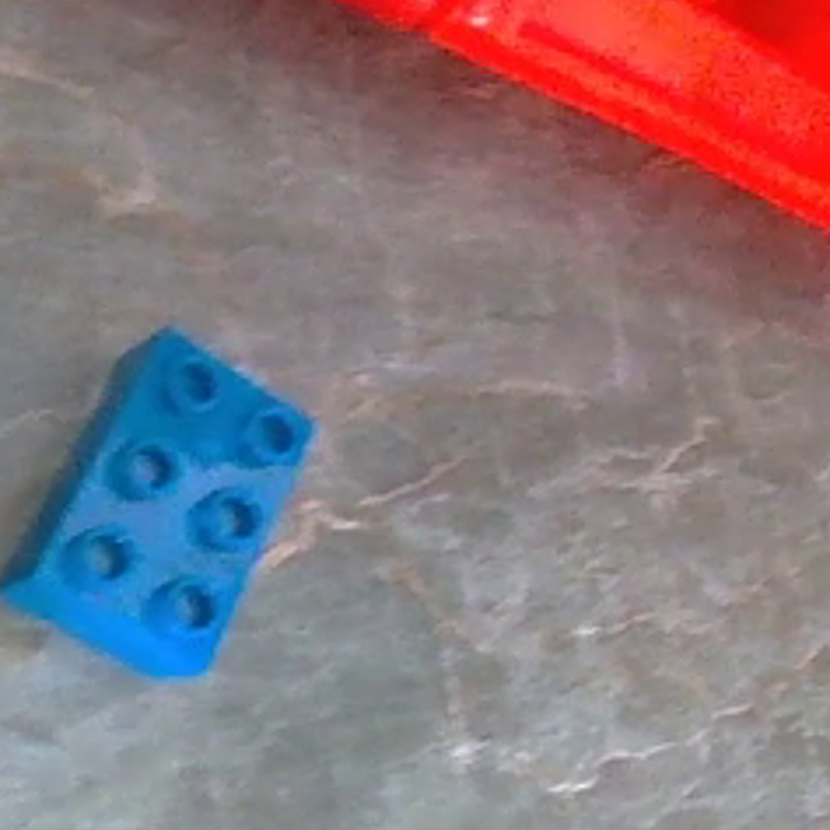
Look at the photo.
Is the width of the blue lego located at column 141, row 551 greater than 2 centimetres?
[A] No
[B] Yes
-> [B] Yes
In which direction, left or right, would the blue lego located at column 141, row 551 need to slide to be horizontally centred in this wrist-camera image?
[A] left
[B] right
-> [B] right
